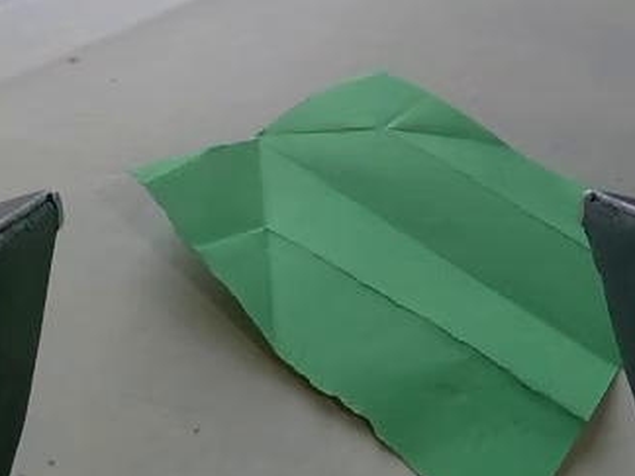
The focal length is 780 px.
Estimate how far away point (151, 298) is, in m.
0.22
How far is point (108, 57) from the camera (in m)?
0.30
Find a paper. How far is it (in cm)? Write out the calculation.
Location: (408, 259)
Endpoints: (265, 131), (592, 408)
Size in the image = sqrt((592 - 265)^2 + (408 - 131)^2) = 429 px
Physical size ≈ 13.4 cm
Distance = focal length * physical size / size in the image = 780 * 13.4 / 429 = 24.4 cm
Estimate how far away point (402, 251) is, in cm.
23.8
